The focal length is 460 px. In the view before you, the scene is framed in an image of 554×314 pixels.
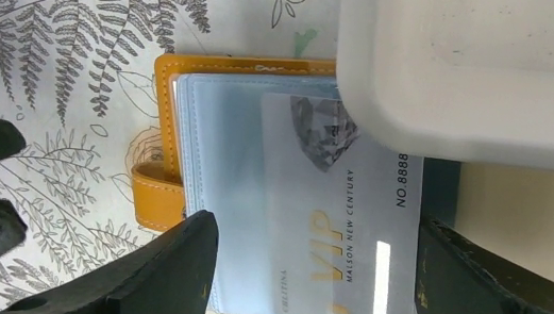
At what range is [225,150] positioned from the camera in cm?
15.2

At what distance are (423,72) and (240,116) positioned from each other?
5.7 cm

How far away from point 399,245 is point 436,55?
5.7cm

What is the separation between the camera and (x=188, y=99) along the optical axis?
153 millimetres

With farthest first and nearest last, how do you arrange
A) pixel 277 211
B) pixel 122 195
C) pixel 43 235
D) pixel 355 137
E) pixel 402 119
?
pixel 43 235 > pixel 122 195 > pixel 277 211 > pixel 355 137 > pixel 402 119

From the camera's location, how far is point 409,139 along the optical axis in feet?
0.275

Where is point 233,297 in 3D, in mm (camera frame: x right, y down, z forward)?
(-16, 52, 171)

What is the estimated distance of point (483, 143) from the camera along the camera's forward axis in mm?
79

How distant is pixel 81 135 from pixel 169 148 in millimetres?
53

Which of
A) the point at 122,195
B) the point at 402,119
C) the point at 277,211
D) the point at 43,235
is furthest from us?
the point at 43,235

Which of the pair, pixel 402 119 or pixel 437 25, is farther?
pixel 437 25

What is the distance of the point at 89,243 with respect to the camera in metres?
0.222

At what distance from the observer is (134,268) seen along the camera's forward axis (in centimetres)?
9.7

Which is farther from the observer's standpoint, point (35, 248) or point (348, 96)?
point (35, 248)

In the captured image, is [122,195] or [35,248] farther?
[35,248]

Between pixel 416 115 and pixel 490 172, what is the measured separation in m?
0.059

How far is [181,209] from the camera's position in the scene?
0.174 m

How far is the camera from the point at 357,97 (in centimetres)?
8.6

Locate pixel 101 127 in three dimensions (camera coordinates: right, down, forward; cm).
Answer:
(-7.4, -1.2, 20.0)

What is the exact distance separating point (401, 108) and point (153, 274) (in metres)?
0.060

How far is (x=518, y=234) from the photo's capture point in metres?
0.135

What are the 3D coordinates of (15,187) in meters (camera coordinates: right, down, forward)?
(-0.127, 0.015, 0.234)

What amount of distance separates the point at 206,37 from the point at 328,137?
6.5 cm
